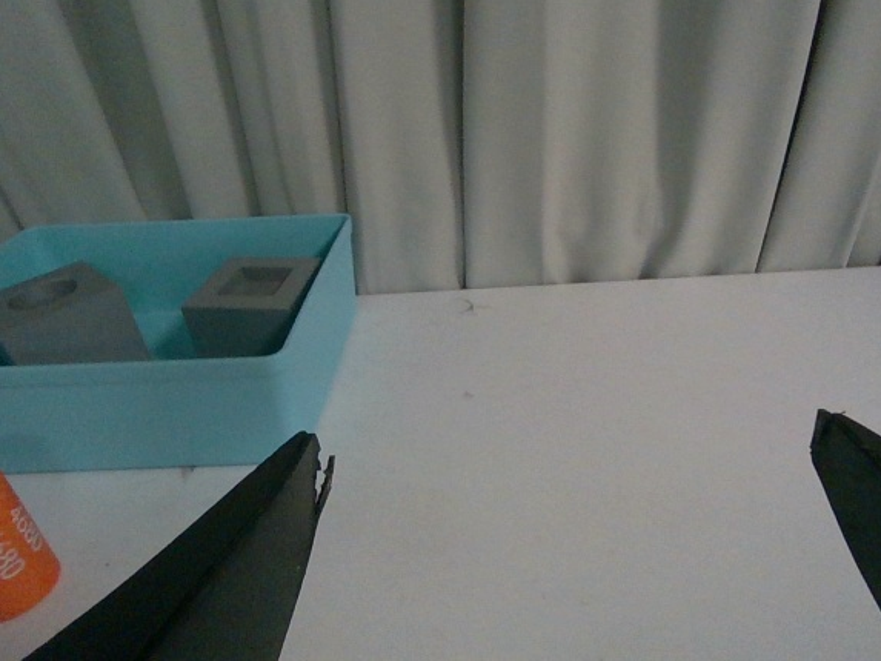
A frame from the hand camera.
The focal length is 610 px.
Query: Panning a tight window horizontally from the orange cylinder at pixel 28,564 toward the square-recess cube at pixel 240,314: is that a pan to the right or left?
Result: right
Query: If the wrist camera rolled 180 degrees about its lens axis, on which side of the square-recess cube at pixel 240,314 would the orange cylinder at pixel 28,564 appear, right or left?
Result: right
